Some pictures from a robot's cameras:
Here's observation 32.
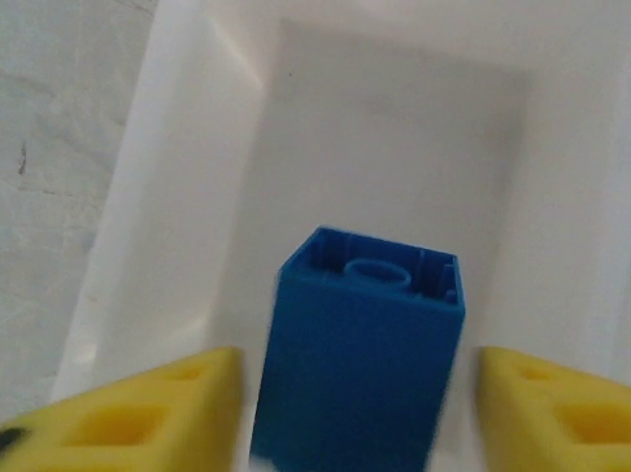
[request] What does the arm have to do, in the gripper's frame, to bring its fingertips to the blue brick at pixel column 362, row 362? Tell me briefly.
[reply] Roughly 1 mm right, 8 mm up and 4 mm back.
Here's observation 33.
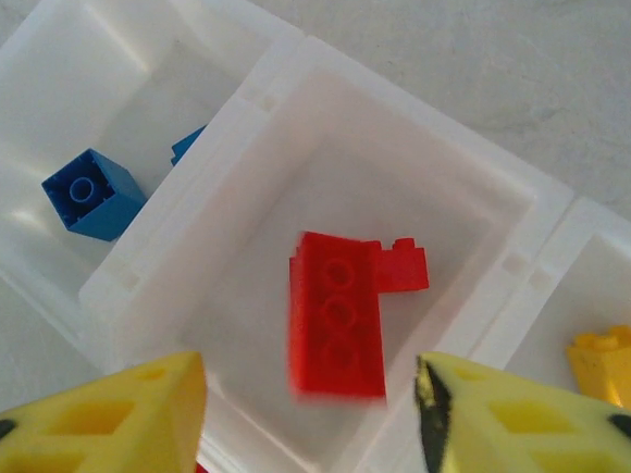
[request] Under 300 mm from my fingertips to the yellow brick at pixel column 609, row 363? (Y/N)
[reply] Y
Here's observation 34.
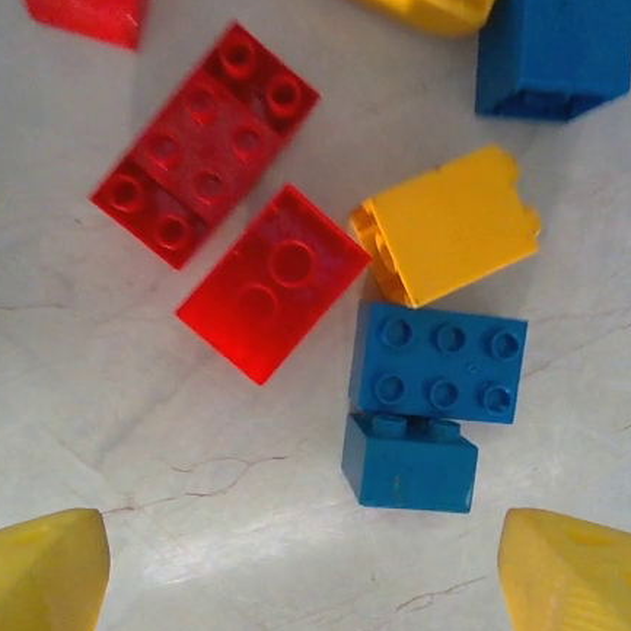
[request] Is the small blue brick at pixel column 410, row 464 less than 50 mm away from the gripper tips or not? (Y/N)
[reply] N
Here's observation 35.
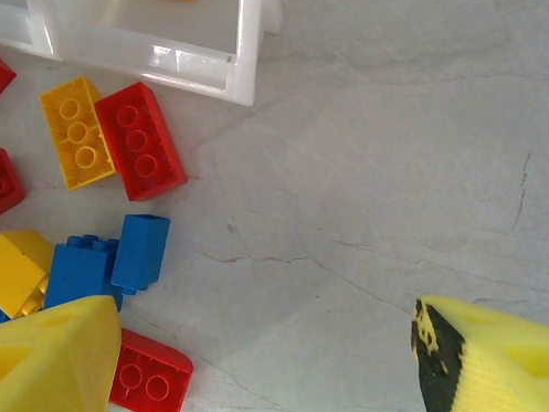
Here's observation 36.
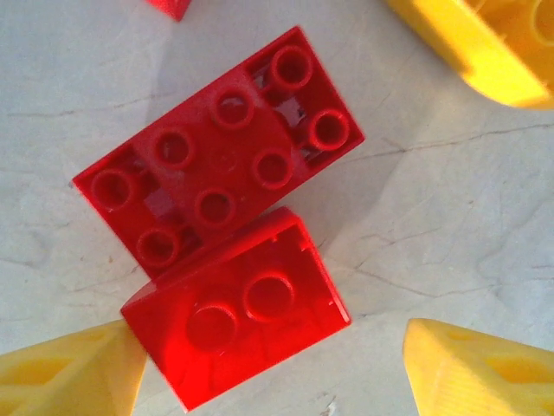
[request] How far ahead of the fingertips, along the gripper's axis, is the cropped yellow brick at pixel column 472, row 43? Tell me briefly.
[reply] Something like 25 mm.
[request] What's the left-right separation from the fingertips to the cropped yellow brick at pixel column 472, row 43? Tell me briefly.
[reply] Should be 49 mm right.
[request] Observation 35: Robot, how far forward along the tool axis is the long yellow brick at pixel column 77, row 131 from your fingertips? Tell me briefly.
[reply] That'd be 173 mm.
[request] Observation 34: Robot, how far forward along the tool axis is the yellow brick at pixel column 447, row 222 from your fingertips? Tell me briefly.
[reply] The yellow brick at pixel column 447, row 222: 80 mm.
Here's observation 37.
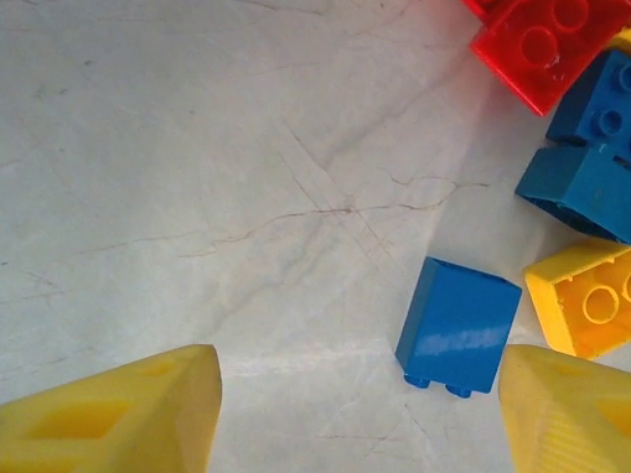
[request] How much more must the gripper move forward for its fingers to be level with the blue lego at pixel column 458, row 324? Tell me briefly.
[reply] The blue lego at pixel column 458, row 324: 58 mm.
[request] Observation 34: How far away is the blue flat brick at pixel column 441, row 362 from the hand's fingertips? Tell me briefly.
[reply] Close to 88 mm.
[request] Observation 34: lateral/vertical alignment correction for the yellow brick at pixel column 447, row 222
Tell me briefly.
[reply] Approximately 39 mm right and 30 mm up.
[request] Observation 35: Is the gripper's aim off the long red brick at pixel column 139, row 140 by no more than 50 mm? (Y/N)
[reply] N
